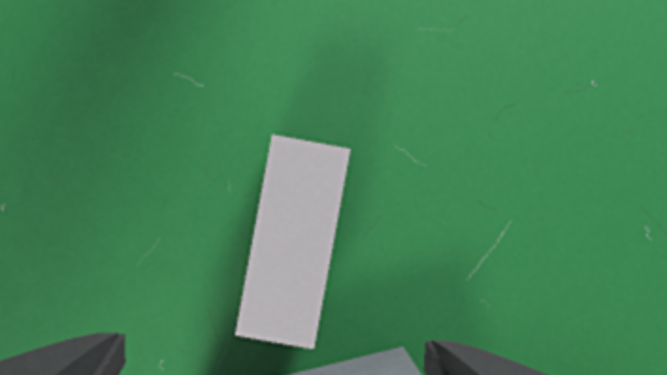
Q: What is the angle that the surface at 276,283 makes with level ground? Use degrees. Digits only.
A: 0
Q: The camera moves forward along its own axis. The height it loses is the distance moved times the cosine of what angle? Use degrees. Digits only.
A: 5
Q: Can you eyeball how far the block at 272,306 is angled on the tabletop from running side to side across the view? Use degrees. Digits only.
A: 80
